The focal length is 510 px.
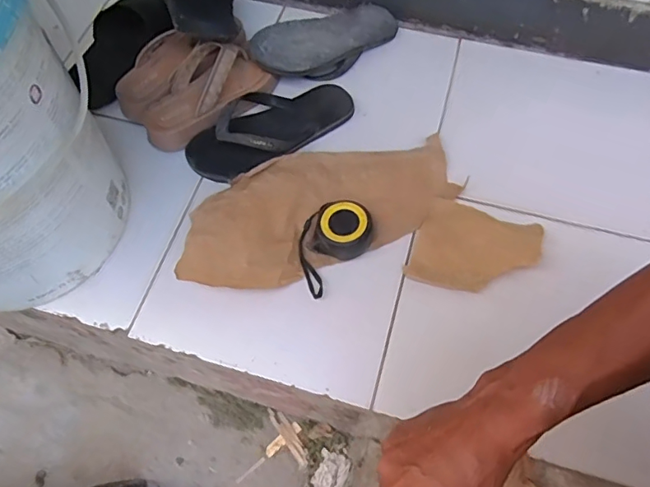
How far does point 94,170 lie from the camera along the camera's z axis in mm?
589

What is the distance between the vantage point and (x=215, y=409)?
74.3 cm

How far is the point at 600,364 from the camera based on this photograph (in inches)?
14.17

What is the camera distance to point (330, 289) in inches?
24.79

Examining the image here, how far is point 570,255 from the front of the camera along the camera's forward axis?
2.094 feet

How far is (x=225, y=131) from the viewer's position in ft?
2.286

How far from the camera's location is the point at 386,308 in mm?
619

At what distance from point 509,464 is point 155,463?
54.3cm

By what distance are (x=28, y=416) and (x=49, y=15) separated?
25.40 inches

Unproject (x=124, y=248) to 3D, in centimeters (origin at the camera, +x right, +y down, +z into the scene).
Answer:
(-25.9, 0.6, 65.9)

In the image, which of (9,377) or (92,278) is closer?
(92,278)

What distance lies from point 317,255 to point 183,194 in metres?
0.204

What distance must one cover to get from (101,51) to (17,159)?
0.409 meters

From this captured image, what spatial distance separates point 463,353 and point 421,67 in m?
0.462

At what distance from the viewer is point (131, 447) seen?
0.741m

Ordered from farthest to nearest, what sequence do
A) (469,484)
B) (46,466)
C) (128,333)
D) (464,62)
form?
(464,62) → (46,466) → (128,333) → (469,484)

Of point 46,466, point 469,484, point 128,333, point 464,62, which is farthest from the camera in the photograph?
point 464,62

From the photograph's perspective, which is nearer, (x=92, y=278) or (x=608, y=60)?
(x=92, y=278)

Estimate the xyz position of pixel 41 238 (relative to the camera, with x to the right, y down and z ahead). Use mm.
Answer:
(-302, -5, 544)

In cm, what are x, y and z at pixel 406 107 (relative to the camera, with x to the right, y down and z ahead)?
(12.6, -21.0, 78.6)

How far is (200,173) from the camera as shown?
2.290ft

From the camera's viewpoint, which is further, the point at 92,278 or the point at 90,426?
the point at 90,426

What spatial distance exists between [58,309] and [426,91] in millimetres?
610
